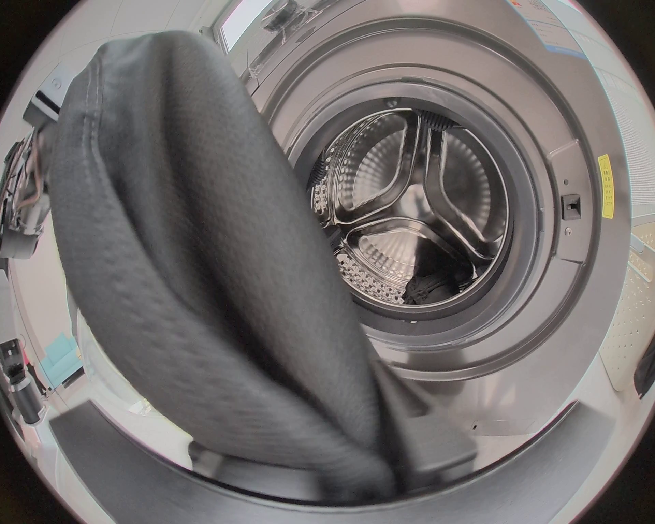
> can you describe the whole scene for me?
a fisheye view shows the front of a grey washing machine with its round opening uncovered and a shiny metal drum inside. a dark grey piece of fabric hangs in front on the left, and some dark material lies at the bottom of the drum. the surroundings are mostly white, with a few bits of equipment along the left edge.
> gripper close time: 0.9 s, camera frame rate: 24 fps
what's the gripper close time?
the gripper close time is 0.9 s.
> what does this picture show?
it shows dark grey fabric held up close to the camera in front of an open front-loading washing machine.
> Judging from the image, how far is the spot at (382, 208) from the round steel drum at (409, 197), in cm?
approximately 7.7 cm
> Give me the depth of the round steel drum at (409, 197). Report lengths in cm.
approximately 39.9 cm
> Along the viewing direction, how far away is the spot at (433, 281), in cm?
approximately 37.0 cm
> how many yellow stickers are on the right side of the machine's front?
there is one yellow sticker there.
